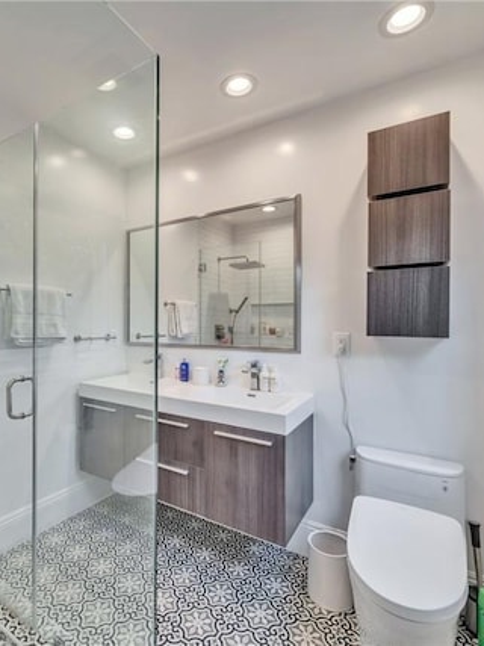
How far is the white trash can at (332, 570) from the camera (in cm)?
159.4
